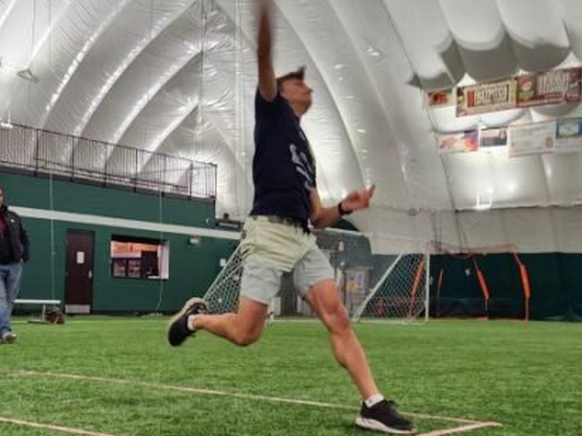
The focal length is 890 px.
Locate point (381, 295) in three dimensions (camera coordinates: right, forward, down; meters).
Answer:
(2.65, 25.91, 2.25)

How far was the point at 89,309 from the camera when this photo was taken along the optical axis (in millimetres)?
28619

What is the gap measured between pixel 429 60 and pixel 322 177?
876 cm

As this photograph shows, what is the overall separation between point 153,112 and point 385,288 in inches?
593

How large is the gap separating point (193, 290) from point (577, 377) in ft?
81.9

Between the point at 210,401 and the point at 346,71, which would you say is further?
the point at 346,71

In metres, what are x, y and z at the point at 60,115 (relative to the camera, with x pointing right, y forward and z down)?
(-8.52, 32.83, -3.79)

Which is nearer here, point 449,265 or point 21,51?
point 21,51

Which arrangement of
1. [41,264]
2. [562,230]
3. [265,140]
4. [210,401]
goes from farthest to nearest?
1. [562,230]
2. [41,264]
3. [210,401]
4. [265,140]

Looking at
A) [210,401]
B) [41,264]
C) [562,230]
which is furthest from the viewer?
[562,230]

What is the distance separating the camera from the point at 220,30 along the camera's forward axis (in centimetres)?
2384

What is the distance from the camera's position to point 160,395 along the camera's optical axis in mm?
5835

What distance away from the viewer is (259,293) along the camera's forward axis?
4.57m

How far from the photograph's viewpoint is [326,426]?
4.58 meters

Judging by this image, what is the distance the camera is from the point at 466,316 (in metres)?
33.0

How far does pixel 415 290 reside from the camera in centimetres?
2666

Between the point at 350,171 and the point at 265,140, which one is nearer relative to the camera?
the point at 265,140

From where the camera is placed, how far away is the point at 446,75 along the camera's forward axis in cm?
2720

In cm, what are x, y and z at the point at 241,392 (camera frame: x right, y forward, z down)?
(-34, 615, 121)

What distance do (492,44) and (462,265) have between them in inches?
462

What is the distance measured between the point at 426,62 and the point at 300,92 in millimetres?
23387

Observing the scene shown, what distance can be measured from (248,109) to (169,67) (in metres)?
10.4

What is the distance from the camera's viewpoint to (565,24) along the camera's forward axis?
23.4m
